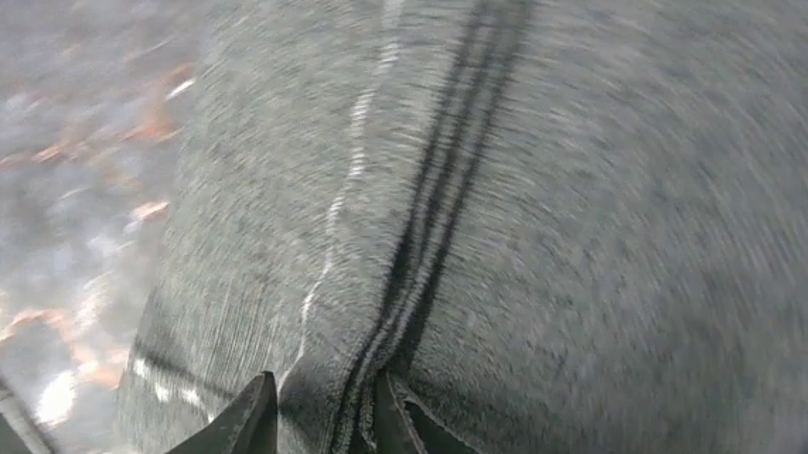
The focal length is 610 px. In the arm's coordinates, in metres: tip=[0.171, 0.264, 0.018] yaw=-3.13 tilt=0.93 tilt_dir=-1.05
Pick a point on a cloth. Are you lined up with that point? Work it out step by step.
Cloth: pixel (553, 190)
Where the gripper would land if it went straight down: (325, 387)
Gap right in the picture ≈ 0.051 m
Gap up in the picture ≈ 0.044 m
Picture right, in the arm's axes = (cos(yaw), sin(yaw)) = (cos(-3.13), sin(-3.13)) = (-1.000, -0.012)
Picture up, in the arm's axes = (-sin(yaw), cos(yaw)) = (0.012, -1.000)
Move = gap right · picture right + gap up · picture up = 0.051 · (-1.000, -0.012) + 0.044 · (0.012, -1.000) = (-0.050, -0.045) m
New position = tip + move = (0.171, 0.264) + (-0.050, -0.045) = (0.121, 0.219) m
Length of the move = √((-0.050)² + (-0.045)²) = 0.067 m
Lined up (within 0.02 m)? 0.067 ≥ 0.02, so no
